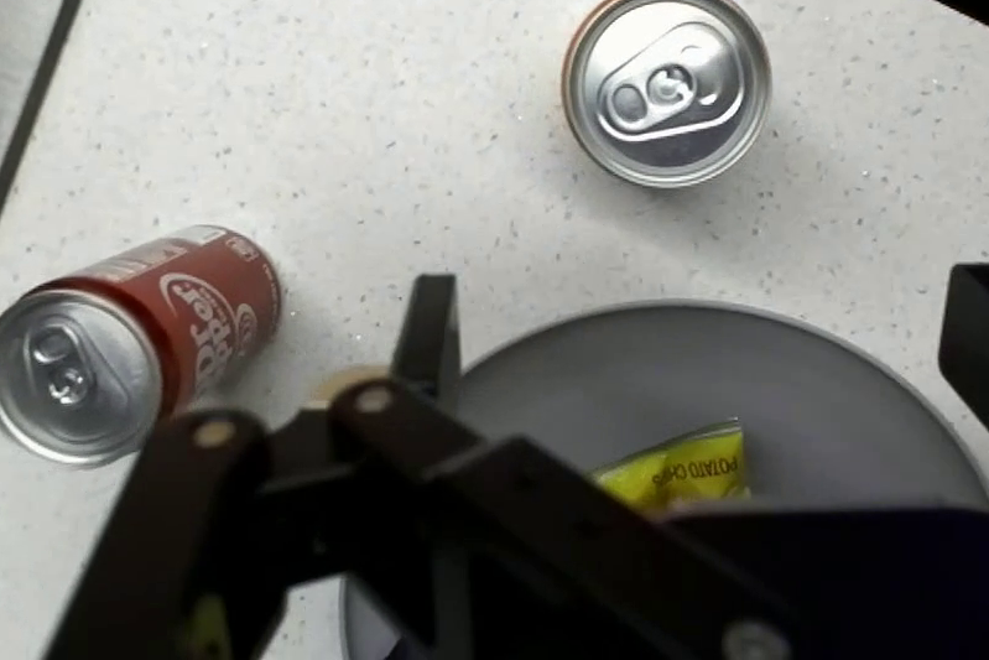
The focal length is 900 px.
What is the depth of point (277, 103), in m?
0.35
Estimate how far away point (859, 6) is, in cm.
33.2
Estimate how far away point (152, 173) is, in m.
0.36
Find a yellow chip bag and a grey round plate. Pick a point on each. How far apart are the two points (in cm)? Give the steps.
Yellow chip bag: at (691, 469), depth ≈ 32.9 cm
Grey round plate: at (625, 377), depth ≈ 35.5 cm
Gap in the image plane ≈ 3.6 cm
Depth gap = 35.5 - 32.9 = 2.6 cm
Distance = sqrt(gap in the image plane^2 + depth gap^2) = sqrt(3.6^2 + 2.6^2) = 4.4 cm
